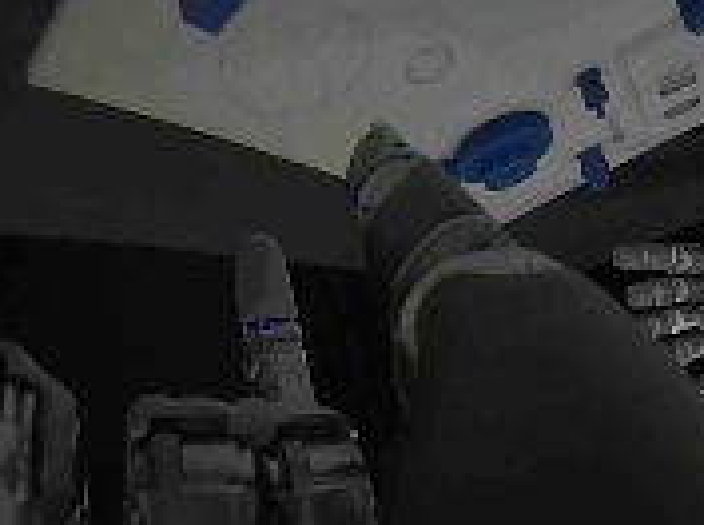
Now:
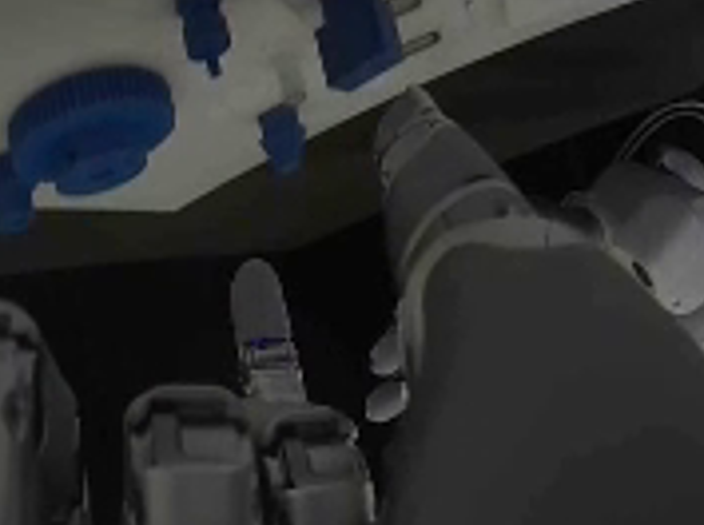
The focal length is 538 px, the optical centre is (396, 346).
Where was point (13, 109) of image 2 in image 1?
[470, 127]
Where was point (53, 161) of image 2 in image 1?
[487, 162]
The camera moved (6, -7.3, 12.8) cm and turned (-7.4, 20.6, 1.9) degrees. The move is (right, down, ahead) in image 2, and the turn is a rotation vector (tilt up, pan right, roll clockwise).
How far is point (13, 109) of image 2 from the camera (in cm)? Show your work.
Match in image 1: (470, 127)
Lens distortion: too large to triangulate
Estimated depth: about 14.3 cm
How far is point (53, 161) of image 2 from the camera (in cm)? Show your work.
Match in image 1: (487, 162)
Lens distortion: too large to triangulate
Estimated depth: about 15.9 cm
